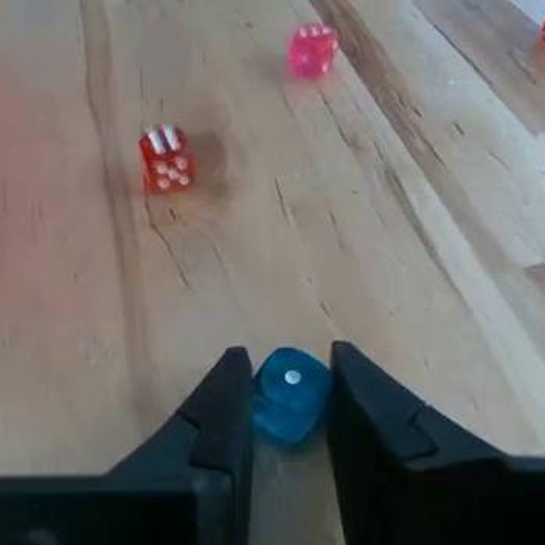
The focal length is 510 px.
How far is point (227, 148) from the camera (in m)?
0.16
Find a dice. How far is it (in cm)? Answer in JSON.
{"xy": [312, 41], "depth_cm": 17.6}
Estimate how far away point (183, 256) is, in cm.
13.7
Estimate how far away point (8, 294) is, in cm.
12.8
